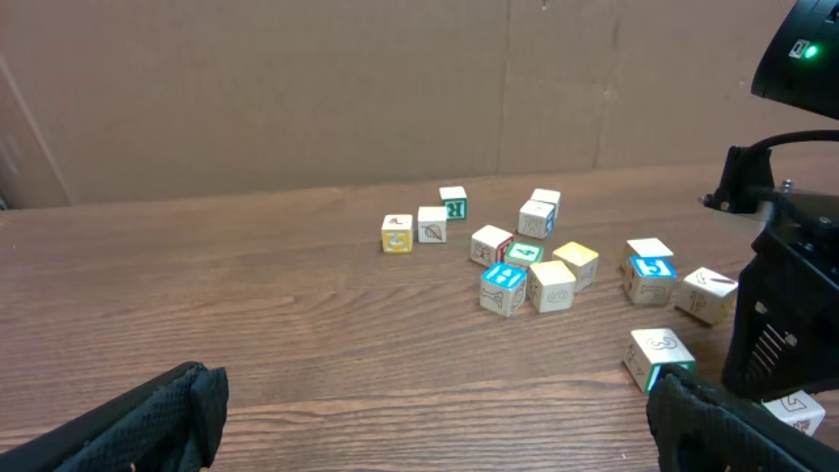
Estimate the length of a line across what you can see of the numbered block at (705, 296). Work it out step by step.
True size ~ 3.9 cm
Opposite edges: (696, 317), (717, 274)
Size in pixels = sqrt((717 - 696)**2 + (317 - 274)**2) = 48 px
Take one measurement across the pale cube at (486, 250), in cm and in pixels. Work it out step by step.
True size ~ 3.9 cm
Opposite edges: (481, 264), (496, 228)
Size in pixels = sqrt((496 - 481)**2 + (264 - 228)**2) = 39 px
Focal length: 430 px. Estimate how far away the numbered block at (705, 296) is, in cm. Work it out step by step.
Depth = focal length * true size / size in pixels = 430 * 3.9 / 48 = 34.9 cm
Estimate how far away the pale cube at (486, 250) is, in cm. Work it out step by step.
Depth = focal length * true size / size in pixels = 430 * 3.9 / 39 = 43.0 cm
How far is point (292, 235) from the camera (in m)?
0.501
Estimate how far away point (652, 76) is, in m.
0.581
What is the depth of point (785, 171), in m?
0.606
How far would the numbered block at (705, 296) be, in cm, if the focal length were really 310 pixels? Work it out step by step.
Depth = focal length * true size / size in pixels = 310 * 3.9 / 48 = 25.2 cm
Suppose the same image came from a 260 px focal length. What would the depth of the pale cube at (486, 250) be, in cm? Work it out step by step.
Depth = focal length * true size / size in pixels = 260 * 3.9 / 39 = 26.0 cm
